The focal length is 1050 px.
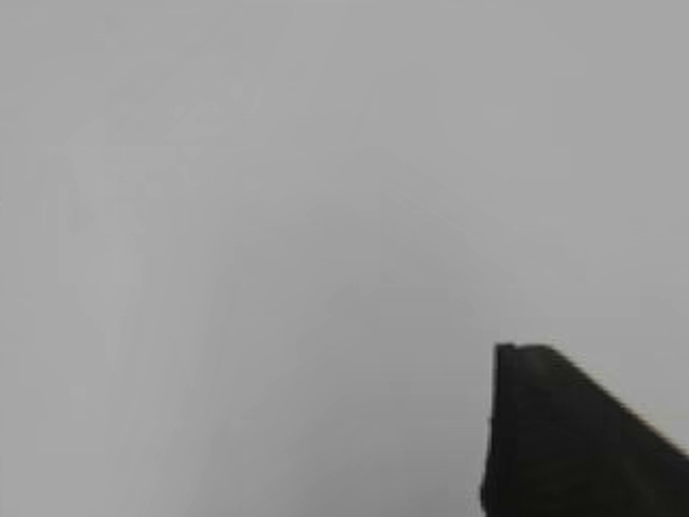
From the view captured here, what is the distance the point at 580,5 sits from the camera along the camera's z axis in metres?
0.48

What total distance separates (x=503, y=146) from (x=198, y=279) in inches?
5.39

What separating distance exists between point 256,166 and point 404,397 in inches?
4.41

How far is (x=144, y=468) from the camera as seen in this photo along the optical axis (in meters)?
0.35

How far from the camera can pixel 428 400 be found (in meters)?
0.37

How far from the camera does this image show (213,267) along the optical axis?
393 millimetres

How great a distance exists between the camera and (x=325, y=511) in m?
0.35

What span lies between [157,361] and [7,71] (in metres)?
0.15

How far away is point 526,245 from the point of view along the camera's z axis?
409mm

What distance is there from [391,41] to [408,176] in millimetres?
73

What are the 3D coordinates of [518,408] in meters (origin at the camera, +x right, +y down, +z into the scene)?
(0.017, 0.015, 0.110)

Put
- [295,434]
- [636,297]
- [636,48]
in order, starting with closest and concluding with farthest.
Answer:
[295,434], [636,297], [636,48]

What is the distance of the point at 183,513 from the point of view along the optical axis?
34.4 cm

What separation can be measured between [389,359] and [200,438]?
2.86 inches

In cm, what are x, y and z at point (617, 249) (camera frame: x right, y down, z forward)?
(10.2, -0.4, 41.1)

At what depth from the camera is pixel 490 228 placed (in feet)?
1.35

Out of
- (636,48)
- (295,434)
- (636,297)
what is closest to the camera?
(295,434)

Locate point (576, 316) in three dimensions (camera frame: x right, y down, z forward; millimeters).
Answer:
(84, 21, 394)

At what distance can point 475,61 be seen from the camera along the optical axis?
0.46 metres

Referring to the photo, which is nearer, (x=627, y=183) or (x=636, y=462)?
(x=636, y=462)

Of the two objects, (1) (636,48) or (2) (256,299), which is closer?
(2) (256,299)

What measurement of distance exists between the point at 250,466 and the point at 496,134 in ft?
0.57

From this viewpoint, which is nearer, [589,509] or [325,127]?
[589,509]
